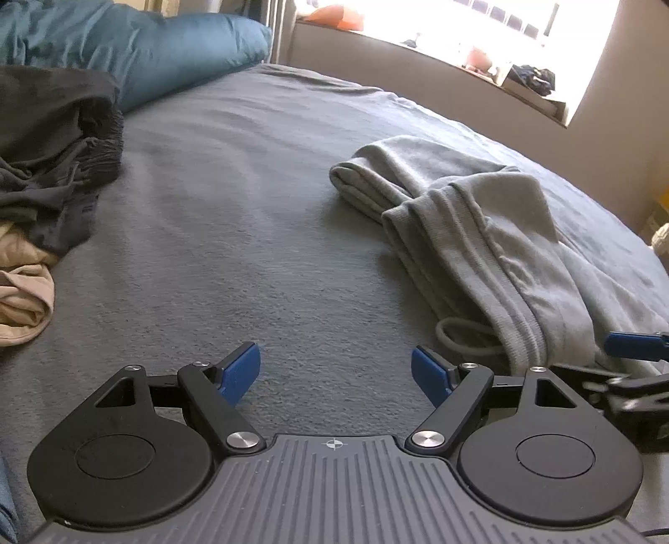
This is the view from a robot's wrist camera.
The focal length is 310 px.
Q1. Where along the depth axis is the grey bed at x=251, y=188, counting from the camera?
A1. around 0.285 meters

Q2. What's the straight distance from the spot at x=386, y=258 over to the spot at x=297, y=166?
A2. around 0.156 meters

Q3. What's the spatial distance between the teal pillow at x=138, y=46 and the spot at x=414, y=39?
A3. around 1.861 meters

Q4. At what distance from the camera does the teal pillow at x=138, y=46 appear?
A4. around 0.304 meters

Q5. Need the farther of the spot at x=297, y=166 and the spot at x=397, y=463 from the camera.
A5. the spot at x=297, y=166

